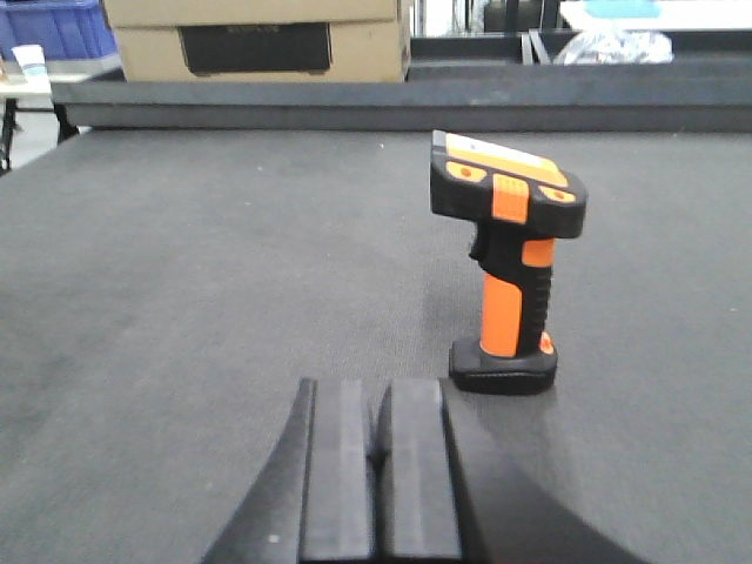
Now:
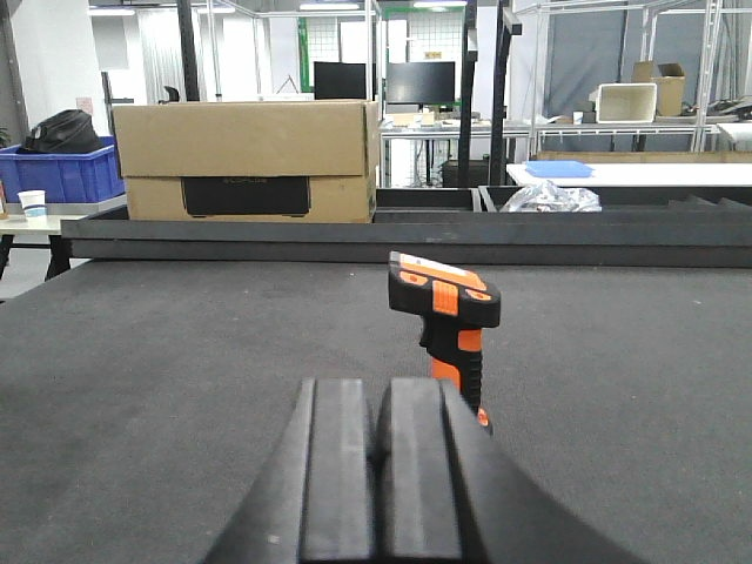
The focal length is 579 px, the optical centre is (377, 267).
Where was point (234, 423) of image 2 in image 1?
[243, 338]
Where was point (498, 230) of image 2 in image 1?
[558, 89]
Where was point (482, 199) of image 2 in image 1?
[533, 47]
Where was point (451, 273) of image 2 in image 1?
[519, 162]
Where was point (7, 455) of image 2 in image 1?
out of view
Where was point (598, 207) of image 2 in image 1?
[670, 55]
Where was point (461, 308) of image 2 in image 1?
[532, 213]
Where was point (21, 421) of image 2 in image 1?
[0, 331]
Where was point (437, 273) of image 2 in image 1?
[499, 162]
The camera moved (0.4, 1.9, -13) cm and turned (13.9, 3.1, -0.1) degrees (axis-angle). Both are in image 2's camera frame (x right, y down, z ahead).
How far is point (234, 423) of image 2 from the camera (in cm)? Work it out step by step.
Match in image 1: (243, 338)
Lens distortion: small
Corrected for the turn = (243, 338) rotated by (-13.9, -3.1, 0.1) degrees = (200, 490)
Disparity in y = 490 - 423 = 67 px
Pixels from centre = 490 - 267 = 223 px
Depth = (focal length * move down - pixels from centre * move ahead) / disparity = (579 * 1.9 - 223 * (-13)) / 67 = (1100.1 - (-2899)) / 67 = 3999.1 / 67 = 59.7 cm
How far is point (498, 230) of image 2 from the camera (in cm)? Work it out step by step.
Match in image 1: (558, 89)
Lens distortion: small
Corrected for the turn = (558, 89) rotated by (-13.9, -3.1, 0.1) degrees = (517, 237)
Disparity in x = 517 - 498 = 19 px
Pixels from centre = 517 - 377 = 140 px
Depth = (focal length * move right - pixels from centre * move ahead) / disparity = (579 * 0.4 - 140 * (-13)) / 19 = (231.6 - (-1820)) / 19 = 2051.6 / 19 = 108.0 cm
